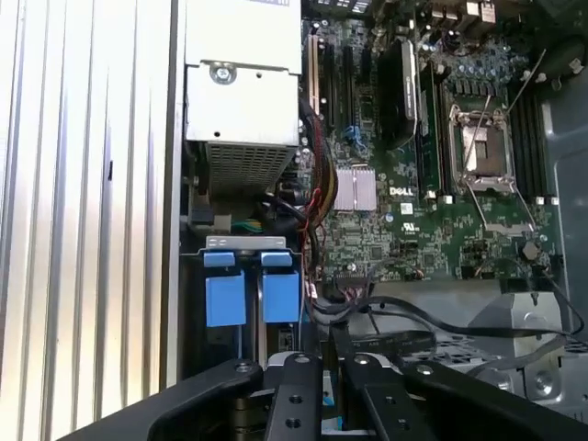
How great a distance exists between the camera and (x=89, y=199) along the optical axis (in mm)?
332

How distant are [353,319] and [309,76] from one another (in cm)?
24.1

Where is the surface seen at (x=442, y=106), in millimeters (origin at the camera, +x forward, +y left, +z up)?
(391, -161, 129)

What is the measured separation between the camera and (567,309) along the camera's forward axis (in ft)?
1.29

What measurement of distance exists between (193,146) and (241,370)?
13.7 centimetres

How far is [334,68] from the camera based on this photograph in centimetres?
37.3

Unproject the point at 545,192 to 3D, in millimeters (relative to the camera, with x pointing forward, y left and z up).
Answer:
(403, -282, 37)

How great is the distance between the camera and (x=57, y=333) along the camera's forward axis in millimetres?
309

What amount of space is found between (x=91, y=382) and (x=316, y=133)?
0.28m

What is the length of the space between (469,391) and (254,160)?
0.18 metres

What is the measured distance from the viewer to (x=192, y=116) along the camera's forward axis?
0.633 feet

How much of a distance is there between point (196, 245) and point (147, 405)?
0.13 m

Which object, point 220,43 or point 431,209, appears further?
point 431,209

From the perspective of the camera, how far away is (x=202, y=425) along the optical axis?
89 mm

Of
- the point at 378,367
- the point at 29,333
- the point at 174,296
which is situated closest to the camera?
the point at 378,367

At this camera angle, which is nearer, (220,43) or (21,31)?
(220,43)

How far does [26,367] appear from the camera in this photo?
0.30 metres

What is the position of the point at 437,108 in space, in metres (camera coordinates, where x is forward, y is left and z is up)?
(0.387, -0.155, 0.125)

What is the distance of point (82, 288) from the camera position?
1.049ft

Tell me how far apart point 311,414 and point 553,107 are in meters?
0.48

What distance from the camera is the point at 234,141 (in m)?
0.20

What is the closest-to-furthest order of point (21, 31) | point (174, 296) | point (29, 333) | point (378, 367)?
point (378, 367) → point (174, 296) → point (29, 333) → point (21, 31)

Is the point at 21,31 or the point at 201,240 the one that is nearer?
the point at 201,240
